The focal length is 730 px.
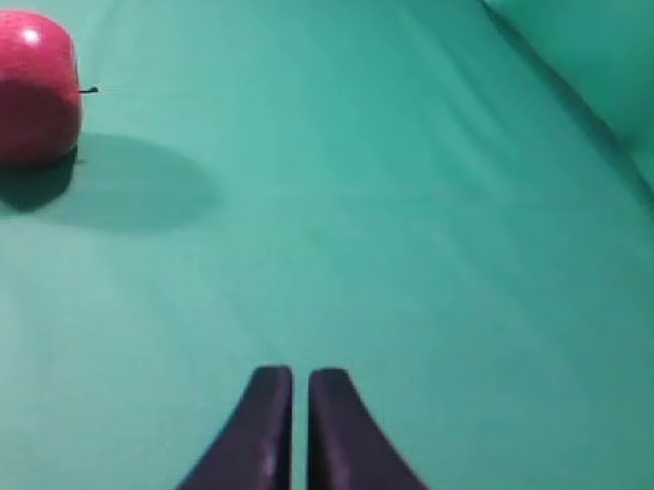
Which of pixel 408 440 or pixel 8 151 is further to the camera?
pixel 8 151

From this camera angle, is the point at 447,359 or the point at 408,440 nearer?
the point at 408,440

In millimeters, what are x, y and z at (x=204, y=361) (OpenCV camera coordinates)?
(-50, 48, 302)

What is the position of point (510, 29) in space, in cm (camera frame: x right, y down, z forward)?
(14.4, -17.1, 58.2)

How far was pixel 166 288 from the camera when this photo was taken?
33.2 cm

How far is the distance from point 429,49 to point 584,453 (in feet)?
1.132

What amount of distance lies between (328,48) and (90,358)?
0.321 m

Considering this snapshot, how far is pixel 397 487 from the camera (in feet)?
0.275

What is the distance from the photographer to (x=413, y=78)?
1.667 feet

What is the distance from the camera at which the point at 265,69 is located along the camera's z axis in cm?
50.5

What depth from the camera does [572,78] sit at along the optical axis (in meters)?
0.479

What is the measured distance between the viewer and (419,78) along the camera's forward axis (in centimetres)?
50.9

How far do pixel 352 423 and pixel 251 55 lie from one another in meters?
0.453

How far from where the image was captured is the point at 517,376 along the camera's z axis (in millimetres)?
309

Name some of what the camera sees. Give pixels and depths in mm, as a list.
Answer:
- green cloth backdrop [639,48]: 397 mm

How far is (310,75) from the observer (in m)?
0.502

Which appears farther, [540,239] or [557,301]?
[540,239]
